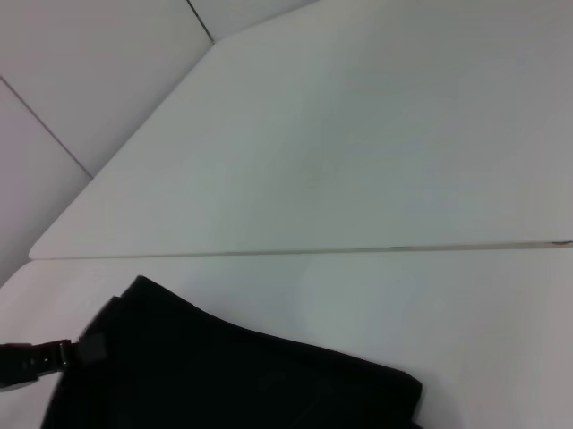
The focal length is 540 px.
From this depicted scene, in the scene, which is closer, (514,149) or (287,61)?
(514,149)

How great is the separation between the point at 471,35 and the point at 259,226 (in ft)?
1.050

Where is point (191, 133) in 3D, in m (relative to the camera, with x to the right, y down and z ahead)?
(-0.151, -0.124, 0.814)

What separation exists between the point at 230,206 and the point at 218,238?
0.166ft

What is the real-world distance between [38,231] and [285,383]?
2.023ft

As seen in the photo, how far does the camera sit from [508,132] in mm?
450

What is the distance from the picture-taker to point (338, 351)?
0.368 meters

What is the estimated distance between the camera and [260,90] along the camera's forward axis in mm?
801

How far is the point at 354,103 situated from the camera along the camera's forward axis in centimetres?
62.4

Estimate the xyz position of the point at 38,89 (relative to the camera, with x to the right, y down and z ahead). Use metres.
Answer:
(-0.387, -0.194, 0.839)

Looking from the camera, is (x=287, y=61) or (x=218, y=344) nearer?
(x=218, y=344)

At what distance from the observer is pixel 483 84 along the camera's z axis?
521mm

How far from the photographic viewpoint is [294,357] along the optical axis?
0.379 metres

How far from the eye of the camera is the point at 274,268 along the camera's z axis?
46.9 centimetres

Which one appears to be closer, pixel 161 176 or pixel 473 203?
pixel 473 203

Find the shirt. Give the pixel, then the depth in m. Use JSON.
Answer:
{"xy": [243, 376], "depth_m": 0.387}

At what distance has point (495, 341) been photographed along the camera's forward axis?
0.316 meters

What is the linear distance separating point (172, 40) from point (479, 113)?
715 millimetres
